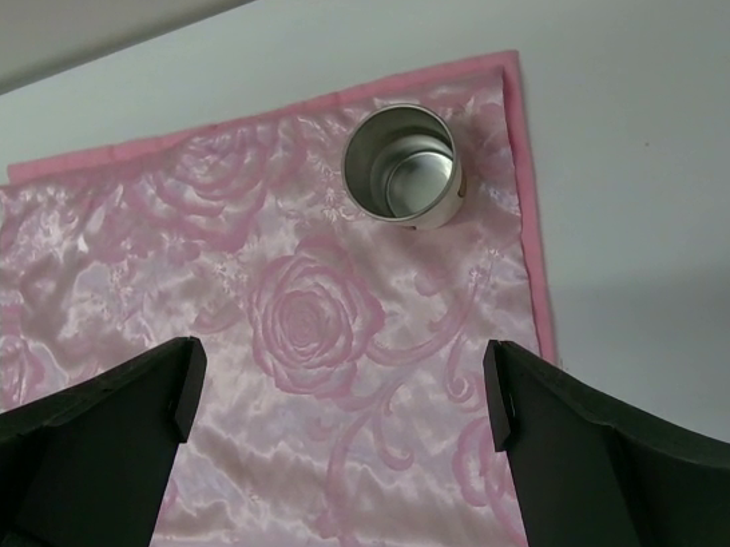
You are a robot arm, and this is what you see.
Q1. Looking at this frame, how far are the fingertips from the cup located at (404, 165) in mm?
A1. About 289 mm.

